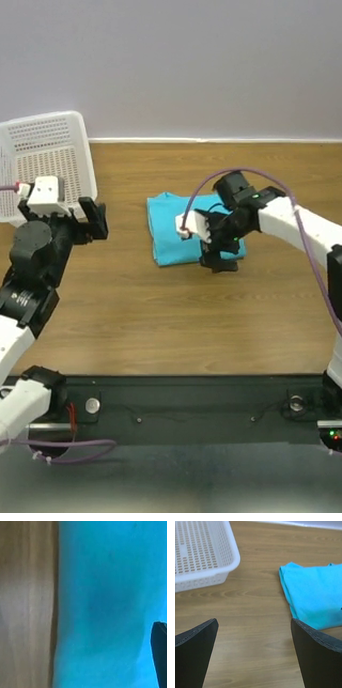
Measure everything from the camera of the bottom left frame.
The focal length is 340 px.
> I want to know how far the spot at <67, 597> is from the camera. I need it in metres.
It's about 0.168 metres away.
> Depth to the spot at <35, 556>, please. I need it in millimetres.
171 millimetres, roughly.
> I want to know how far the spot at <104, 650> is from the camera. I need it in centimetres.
Around 18.2 centimetres.
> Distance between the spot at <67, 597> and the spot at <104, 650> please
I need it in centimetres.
I'd say 3.7 centimetres.
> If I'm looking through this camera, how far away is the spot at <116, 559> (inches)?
The depth is 6.3 inches.
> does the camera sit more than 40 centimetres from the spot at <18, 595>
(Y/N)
N
